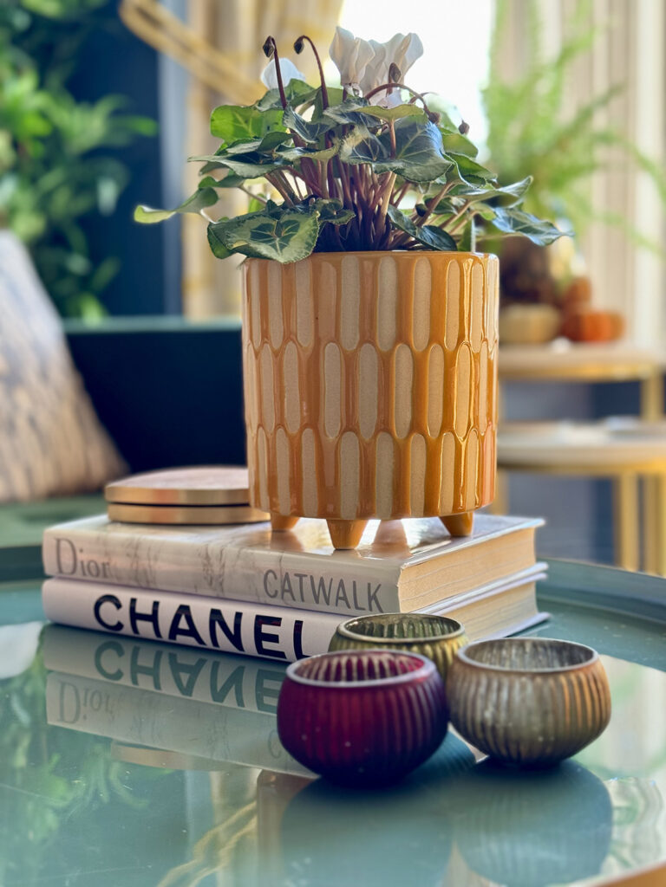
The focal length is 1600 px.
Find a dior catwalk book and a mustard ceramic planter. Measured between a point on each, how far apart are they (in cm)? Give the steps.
Dior catwalk book: pixel (295, 560), depth ~ 105.1 cm
Mustard ceramic planter: pixel (370, 386), depth ~ 104.5 cm
Gap across the image ~ 12.5 cm
Depth gap = 105.1 - 104.5 = 0.6 cm
Distance = sqrt(gap across the image**2 + depth gap**2) = sqrt(12.5**2 + 0.6**2) = 12.5 cm
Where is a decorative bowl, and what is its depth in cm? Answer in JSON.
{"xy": [362, 715], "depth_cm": 83.1}
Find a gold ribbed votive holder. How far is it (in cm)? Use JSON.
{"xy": [528, 698], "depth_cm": 84.3}
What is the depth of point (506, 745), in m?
0.854
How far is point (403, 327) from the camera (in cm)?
104.2
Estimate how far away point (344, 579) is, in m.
1.029
